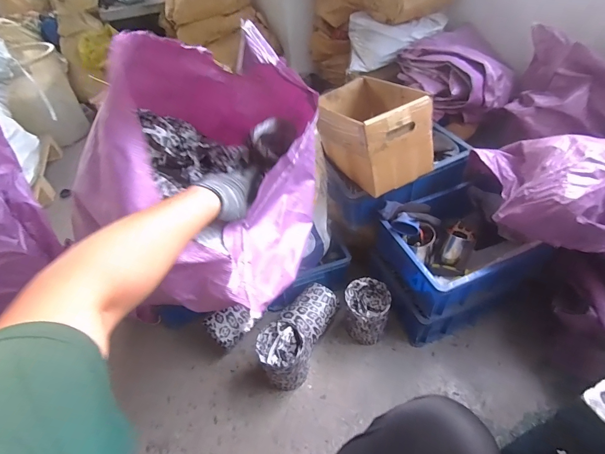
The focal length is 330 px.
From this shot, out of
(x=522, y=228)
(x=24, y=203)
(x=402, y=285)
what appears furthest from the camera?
(x=24, y=203)

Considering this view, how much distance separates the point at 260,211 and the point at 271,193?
4.0 centimetres

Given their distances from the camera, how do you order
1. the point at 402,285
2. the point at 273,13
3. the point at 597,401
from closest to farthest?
the point at 597,401 → the point at 402,285 → the point at 273,13

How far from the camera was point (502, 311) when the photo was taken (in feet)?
3.089

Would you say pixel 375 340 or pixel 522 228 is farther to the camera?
pixel 375 340

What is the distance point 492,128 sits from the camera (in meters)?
1.264

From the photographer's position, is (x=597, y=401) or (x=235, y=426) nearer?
(x=597, y=401)

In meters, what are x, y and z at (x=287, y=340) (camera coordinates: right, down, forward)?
(-0.039, 0.289, 0.851)

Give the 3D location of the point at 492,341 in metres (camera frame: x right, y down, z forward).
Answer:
(0.533, 0.322, 0.936)

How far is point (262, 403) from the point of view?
880mm

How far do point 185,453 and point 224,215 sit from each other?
65.7cm

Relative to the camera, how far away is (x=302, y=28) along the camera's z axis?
166.3 cm

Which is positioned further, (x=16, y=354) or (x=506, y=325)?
(x=506, y=325)

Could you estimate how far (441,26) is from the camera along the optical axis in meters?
1.214

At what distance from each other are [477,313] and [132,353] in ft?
3.344

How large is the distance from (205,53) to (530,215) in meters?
0.711

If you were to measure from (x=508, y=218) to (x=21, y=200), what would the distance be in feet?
4.472

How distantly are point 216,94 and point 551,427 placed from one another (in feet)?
2.700

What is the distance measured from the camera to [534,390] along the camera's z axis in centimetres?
85.9

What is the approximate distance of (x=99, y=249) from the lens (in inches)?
14.58

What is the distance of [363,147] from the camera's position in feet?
2.545

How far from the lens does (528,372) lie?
879 mm

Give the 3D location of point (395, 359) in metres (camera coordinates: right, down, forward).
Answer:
(0.262, 0.373, 0.941)
